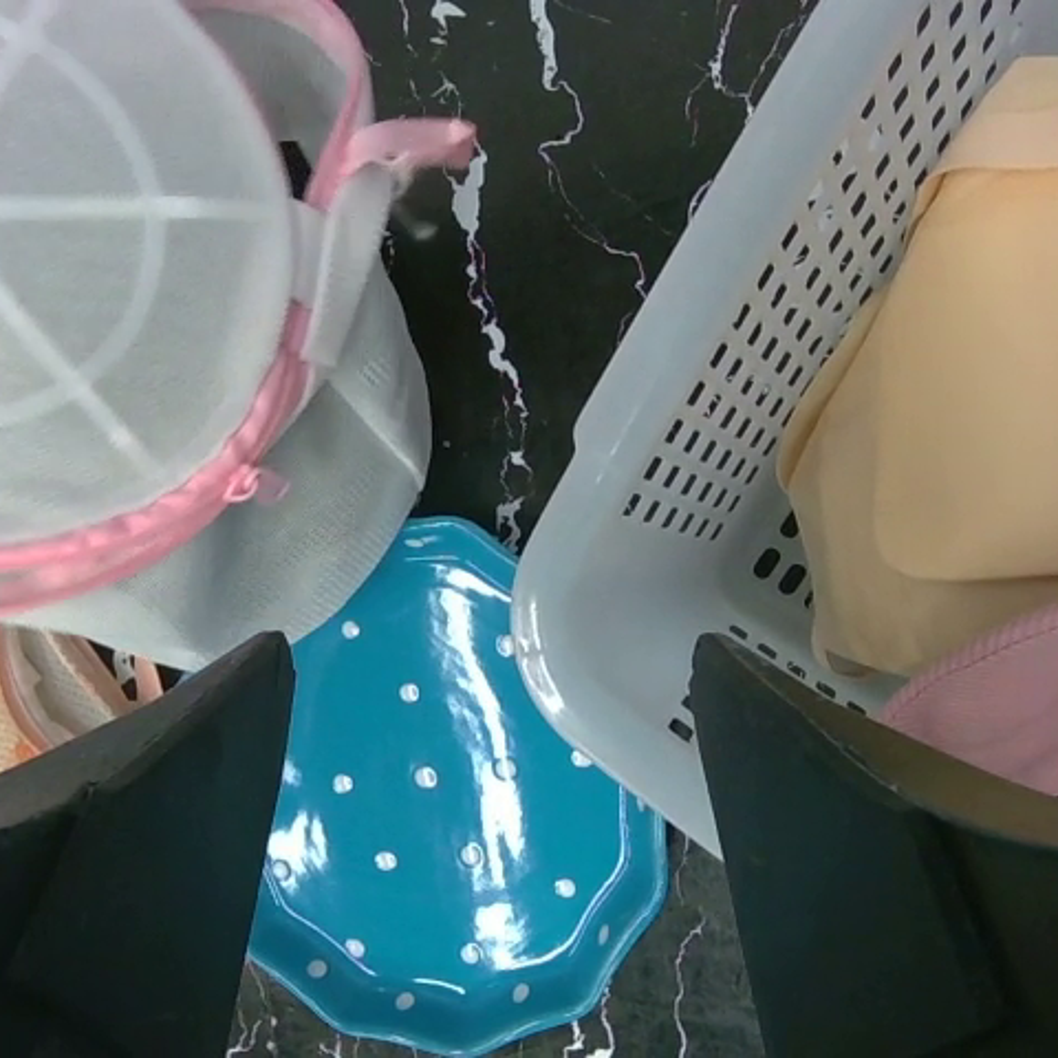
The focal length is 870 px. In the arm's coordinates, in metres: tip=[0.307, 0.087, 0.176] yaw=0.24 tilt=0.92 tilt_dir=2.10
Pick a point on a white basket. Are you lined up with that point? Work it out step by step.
White basket: at (664, 532)
Spot straight below the gripper: (577, 619)
Error right in the picture ~ 0.014 m
Error up in the picture ~ 0.021 m
Picture right, in the arm's axes = (cos(yaw), sin(yaw)) = (cos(0.24), sin(0.24)) = (0.971, 0.238)
Picture up, in the arm's axes = (-sin(yaw), cos(yaw)) = (-0.238, 0.971)
Move = error right * picture right + error up * picture up = 0.014 * (0.971, 0.238) + 0.021 * (-0.238, 0.971) = (0.009, 0.024) m
New position = tip + move = (0.307, 0.087) + (0.009, 0.024) = (0.316, 0.111) m
Length of the move = sqrt(0.009**2 + 0.024**2) = 0.026 m
Lined up (within 0.02 m)? 0.026 >= 0.02, so no
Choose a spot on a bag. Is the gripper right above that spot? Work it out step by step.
Bag: at (5, 265)
Spot straight below the gripper: (577, 619)
Error right in the picture ~ -0.103 m
Error up in the picture ~ 0.077 m
Picture right, in the arm's axes = (cos(yaw), sin(yaw)) = (cos(0.24), sin(0.24)) = (0.971, 0.238)
Picture up, in the arm's axes = (-sin(yaw), cos(yaw)) = (-0.238, 0.971)
Move = error right * picture right + error up * picture up = -0.103 * (0.971, 0.238) + 0.077 * (-0.238, 0.971) = (-0.118, 0.050) m
New position = tip + move = (0.307, 0.087) + (-0.118, 0.050) = (0.189, 0.137) m
Length of the move = sqrt((-0.118)**2 + 0.050**2) = 0.128 m
Lined up (within 0.02 m)? 0.128 >= 0.02, so no
